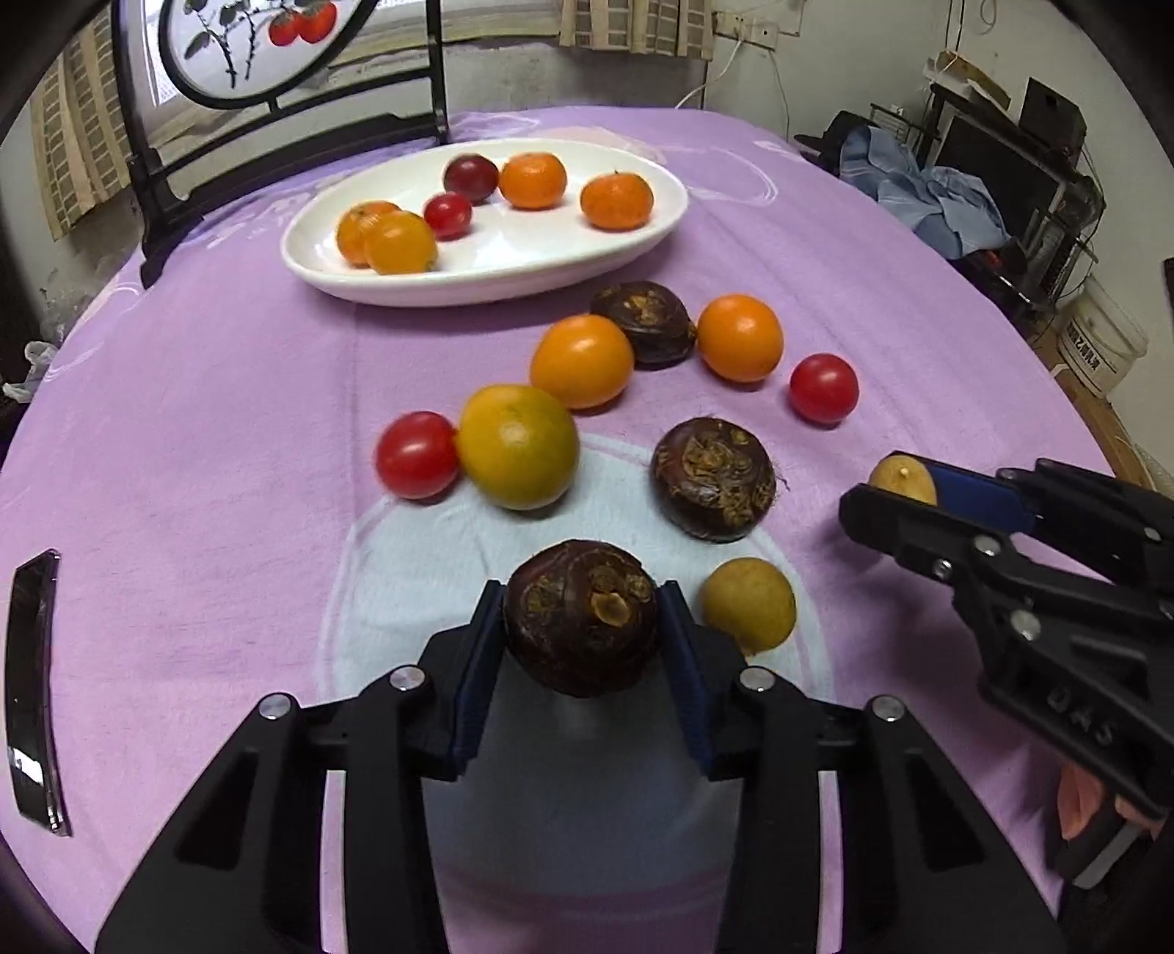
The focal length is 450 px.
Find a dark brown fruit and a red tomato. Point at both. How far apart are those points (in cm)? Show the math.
Dark brown fruit: pixel (580, 604), depth ≈ 10.3 cm
Red tomato: pixel (417, 461), depth ≈ 13.3 cm
Difference across the image ≈ 6.1 cm
Depth difference = 13.3 - 10.3 = 3.0 cm
Straight-line distance = sqrt(difference across the image^2 + depth difference^2) = sqrt(6.1^2 + 3.0^2) = 6.8 cm
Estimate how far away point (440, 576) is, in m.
0.133
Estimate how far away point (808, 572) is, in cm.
13.7
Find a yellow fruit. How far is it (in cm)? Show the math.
Pixel: (515, 435)
Opposite edges: (518, 385), (518, 509)
Apparent span = 509 - 385 = 124 px
Actual span ≈ 3.7 cm
Distance = focal length * actual span / apparent span = 450 * 3.7 / 124 = 13.4 cm
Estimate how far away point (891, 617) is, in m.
0.126
